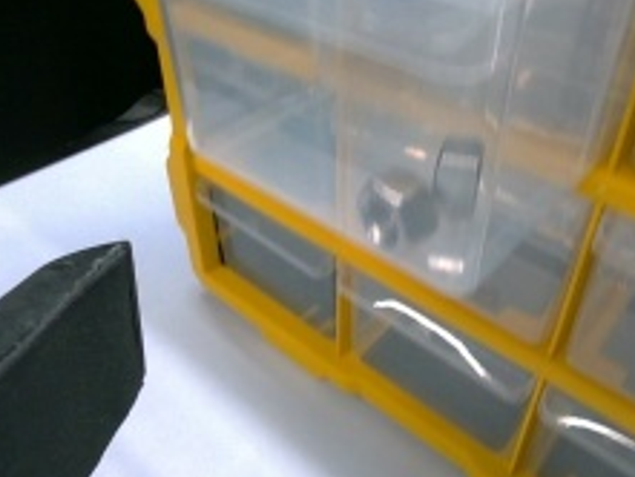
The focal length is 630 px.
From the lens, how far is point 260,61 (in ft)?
0.553

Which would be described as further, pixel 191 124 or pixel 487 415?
pixel 487 415

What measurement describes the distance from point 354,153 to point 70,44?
4.997 ft

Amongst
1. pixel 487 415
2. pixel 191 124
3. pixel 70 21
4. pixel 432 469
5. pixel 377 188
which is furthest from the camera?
pixel 70 21

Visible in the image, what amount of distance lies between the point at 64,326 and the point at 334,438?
1.037 feet

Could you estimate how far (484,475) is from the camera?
0.324 m

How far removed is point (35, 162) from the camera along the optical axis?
1.575 metres

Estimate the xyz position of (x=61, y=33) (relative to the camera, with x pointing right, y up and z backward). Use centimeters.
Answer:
(-58.3, 47.2, -146.5)

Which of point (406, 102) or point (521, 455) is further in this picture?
point (521, 455)

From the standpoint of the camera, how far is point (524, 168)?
0.490 ft

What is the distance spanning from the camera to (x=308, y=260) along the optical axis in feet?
1.131

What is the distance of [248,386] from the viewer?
0.400m

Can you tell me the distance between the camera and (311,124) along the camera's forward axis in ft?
0.547

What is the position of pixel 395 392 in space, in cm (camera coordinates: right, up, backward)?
(4.6, -9.0, -36.6)

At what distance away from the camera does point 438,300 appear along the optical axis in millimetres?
290

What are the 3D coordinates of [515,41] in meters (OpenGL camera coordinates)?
(0.036, 0.036, -0.111)

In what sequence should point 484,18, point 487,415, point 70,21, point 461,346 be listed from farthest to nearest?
1. point 70,21
2. point 487,415
3. point 461,346
4. point 484,18

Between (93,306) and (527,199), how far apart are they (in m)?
0.116

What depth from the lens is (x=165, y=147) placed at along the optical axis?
0.624 meters

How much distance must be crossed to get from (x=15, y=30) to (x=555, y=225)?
4.714 ft

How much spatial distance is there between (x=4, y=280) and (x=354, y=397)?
0.925 feet

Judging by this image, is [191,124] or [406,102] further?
[191,124]
